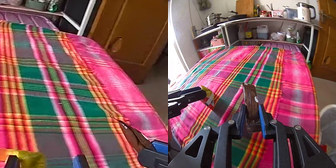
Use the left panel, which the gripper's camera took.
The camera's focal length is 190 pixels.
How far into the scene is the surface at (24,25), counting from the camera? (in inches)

The surface at (24,25) sits about 16.8 inches away.

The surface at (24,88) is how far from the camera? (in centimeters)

That's 24.6 centimeters.

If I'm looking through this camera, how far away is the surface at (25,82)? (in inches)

It's about 10.2 inches away.

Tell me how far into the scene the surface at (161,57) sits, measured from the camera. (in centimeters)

297.0 centimeters, roughly.

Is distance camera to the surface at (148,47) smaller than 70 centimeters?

no

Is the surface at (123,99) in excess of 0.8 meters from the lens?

no

